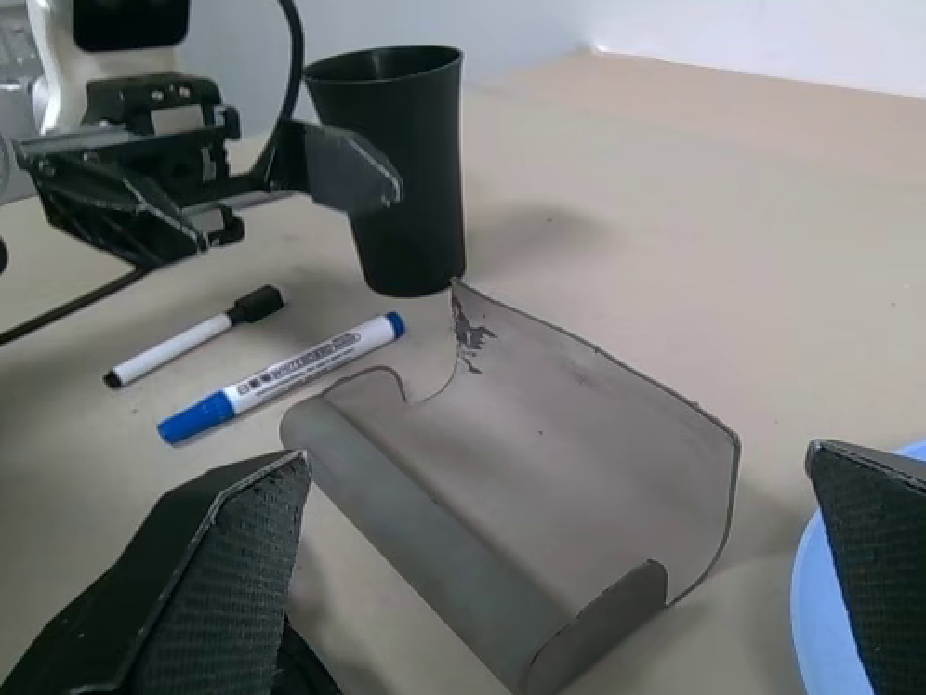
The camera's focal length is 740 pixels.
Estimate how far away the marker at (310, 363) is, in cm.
33.4
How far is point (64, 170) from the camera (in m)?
0.241
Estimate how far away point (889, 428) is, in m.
0.269
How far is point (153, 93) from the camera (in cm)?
26.5
